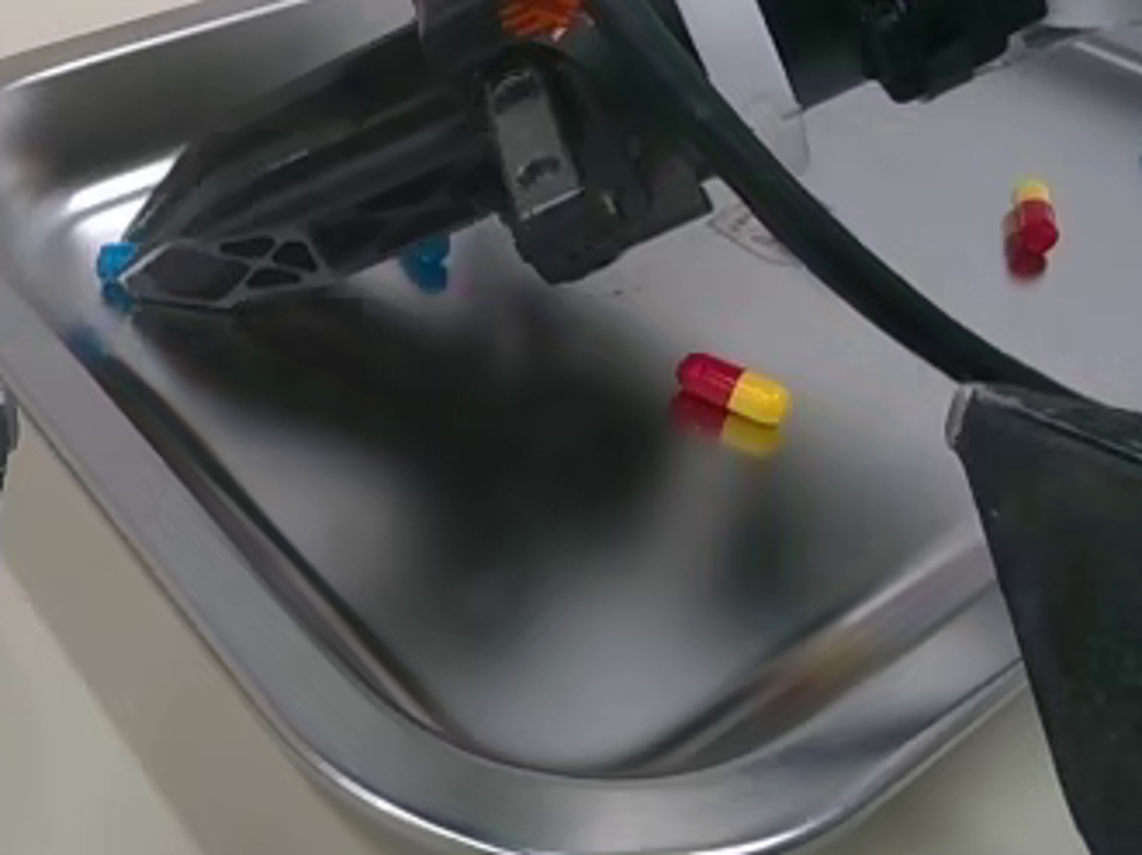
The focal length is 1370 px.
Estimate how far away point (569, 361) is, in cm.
23.5
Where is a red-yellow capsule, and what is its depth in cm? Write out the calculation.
Pixel: (714, 382)
Opposite edges: (679, 366), (787, 412)
Size in pixels = √((787 - 679)² + (412 - 366)²) = 117 px
True size ≈ 1.9 cm
Distance from the camera = focal length · true size / size in pixels = 1370 · 1.9 / 117 = 22.2 cm
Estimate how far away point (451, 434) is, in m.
0.220
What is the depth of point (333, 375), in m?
0.232
